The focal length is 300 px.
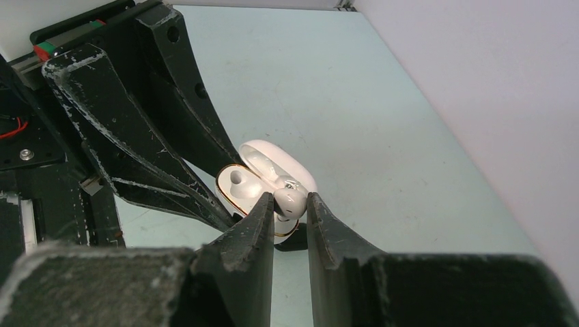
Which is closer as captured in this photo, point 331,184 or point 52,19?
point 52,19

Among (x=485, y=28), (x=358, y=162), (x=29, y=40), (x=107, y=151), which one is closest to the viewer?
(x=29, y=40)

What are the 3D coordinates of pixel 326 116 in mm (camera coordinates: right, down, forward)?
(68, -94, 588)

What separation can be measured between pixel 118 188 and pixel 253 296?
0.143 meters

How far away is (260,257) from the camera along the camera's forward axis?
0.083m

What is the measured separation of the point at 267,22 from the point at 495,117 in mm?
545

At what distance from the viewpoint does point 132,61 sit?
0.147 m

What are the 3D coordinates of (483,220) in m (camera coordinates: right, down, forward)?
(0.386, 0.114, 0.586)

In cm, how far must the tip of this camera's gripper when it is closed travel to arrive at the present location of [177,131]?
8.8

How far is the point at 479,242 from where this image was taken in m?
0.553

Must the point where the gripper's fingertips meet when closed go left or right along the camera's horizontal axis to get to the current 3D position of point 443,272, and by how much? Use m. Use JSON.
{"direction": "right", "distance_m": 0.018}

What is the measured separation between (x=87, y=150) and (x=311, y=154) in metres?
0.403

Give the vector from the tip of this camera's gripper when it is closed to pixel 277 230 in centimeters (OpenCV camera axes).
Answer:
(-0.7, 1.9, 1.4)

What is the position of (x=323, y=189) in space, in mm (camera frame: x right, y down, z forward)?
(54, 44, 498)

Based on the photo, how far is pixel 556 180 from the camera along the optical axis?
548 millimetres

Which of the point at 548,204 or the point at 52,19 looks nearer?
the point at 52,19

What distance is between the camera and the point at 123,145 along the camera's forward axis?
0.450 ft

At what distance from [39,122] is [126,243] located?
20.5 cm

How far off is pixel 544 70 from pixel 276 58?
0.505 m

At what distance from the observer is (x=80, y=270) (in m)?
0.033

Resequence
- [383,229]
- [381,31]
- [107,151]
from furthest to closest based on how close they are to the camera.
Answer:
[381,31]
[383,229]
[107,151]

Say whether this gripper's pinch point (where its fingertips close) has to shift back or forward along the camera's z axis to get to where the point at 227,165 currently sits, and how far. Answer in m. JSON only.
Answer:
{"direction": "forward", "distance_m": 0.031}

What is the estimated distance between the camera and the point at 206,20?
61.9 cm

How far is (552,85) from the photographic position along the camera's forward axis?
52.3 cm

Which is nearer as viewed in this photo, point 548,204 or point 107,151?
point 107,151

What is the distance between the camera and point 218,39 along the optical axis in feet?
1.972

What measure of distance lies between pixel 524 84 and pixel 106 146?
693 mm
